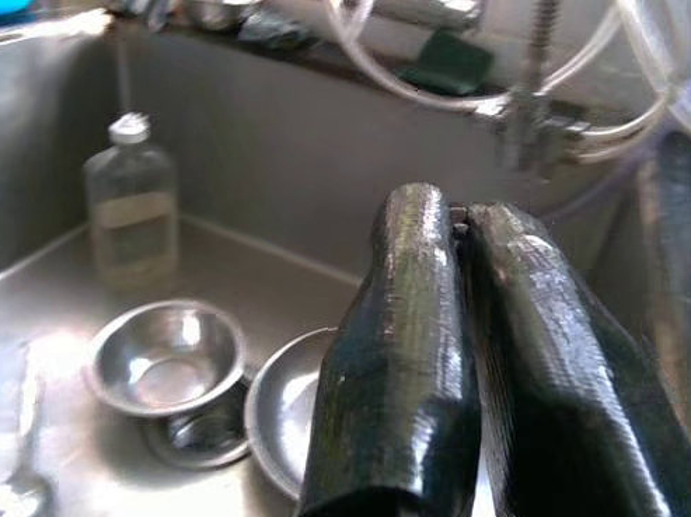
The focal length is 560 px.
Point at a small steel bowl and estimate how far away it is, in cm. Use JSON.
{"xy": [166, 356], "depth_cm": 48.8}
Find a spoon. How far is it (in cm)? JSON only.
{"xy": [18, 503], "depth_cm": 36.2}
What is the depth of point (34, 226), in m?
0.56
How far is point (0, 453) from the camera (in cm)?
39.8
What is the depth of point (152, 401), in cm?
45.1
